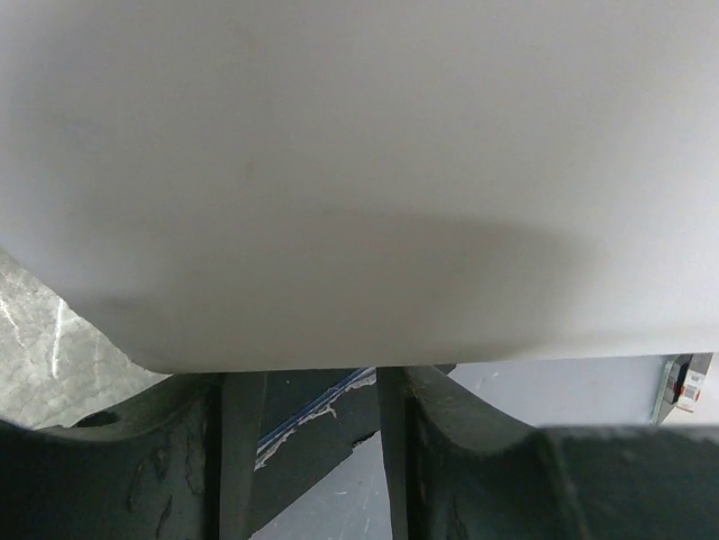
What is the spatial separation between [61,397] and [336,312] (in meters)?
0.158

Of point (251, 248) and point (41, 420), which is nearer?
point (251, 248)

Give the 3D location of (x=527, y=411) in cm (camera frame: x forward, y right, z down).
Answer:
(44.8, 15.4, 12.9)

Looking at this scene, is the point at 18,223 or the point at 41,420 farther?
the point at 41,420

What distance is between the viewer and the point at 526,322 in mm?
85

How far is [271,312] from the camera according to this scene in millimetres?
86

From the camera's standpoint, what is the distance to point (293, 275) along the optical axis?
0.080m

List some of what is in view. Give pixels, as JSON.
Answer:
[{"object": "white wall", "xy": [339, 170]}]

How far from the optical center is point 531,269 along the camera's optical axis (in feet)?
0.253

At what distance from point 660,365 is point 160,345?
74.7 centimetres

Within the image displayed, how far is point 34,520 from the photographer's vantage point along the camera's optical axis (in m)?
0.042

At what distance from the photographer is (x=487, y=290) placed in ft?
0.265

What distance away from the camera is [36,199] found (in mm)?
72

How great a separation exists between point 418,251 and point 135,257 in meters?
0.046

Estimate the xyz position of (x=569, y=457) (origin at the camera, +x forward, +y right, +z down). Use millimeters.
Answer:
(35, 15, 13)

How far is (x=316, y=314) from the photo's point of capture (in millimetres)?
86

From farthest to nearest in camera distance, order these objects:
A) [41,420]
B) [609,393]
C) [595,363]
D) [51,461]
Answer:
[609,393], [595,363], [41,420], [51,461]
